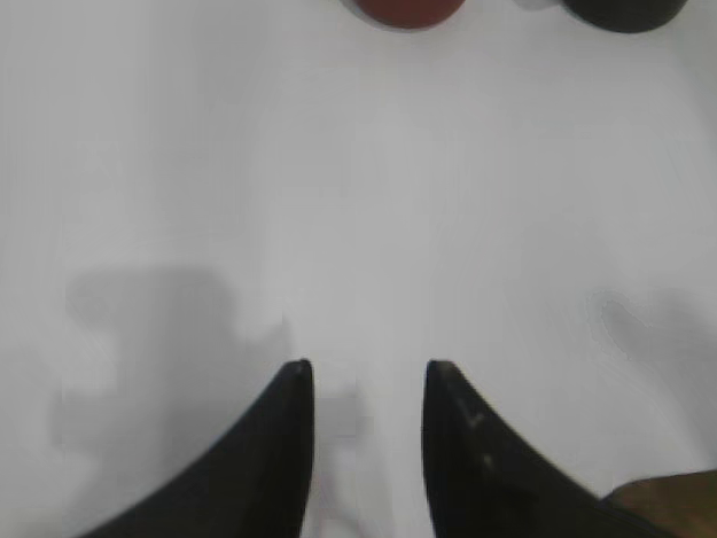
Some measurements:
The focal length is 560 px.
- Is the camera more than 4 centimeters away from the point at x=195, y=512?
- yep
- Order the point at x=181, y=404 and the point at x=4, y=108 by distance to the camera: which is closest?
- the point at x=181, y=404
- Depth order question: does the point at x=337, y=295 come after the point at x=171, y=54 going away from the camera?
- nope
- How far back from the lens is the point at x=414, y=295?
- 30.8 centimeters
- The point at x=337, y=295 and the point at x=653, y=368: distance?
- 16.8 centimeters
